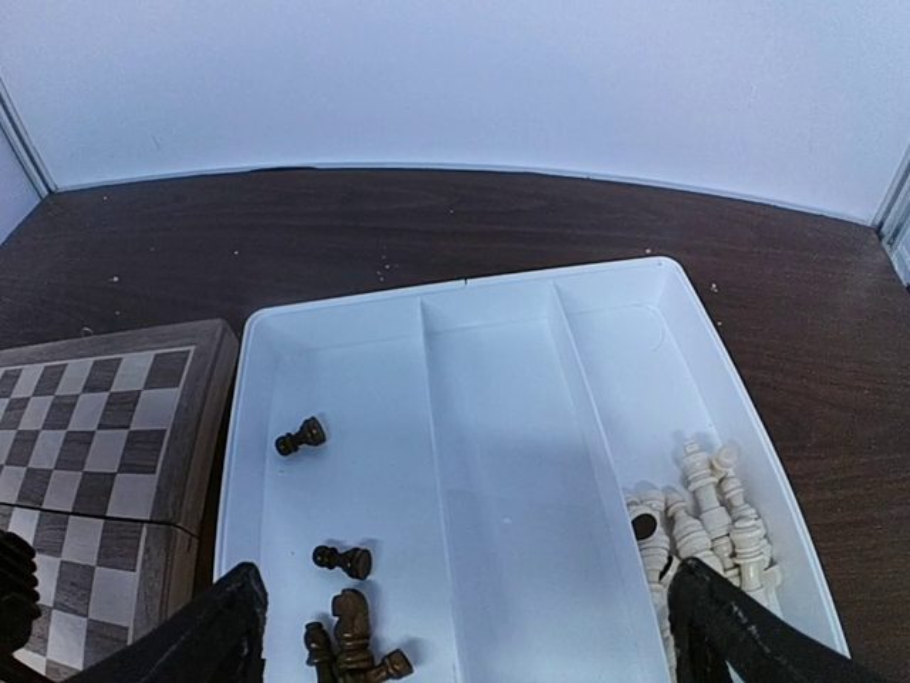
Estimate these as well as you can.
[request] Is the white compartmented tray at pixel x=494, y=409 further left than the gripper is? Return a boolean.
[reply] false
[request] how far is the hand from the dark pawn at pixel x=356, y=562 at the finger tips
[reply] 13.3 centimeters
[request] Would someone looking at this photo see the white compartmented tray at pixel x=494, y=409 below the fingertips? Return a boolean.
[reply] false
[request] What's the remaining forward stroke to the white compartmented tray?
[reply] 16.7 centimeters
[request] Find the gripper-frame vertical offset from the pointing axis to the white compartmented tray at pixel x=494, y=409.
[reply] 5.7 centimeters down
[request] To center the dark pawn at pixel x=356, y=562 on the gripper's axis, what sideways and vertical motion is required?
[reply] 5.1 centimeters left and 9.1 centimeters down
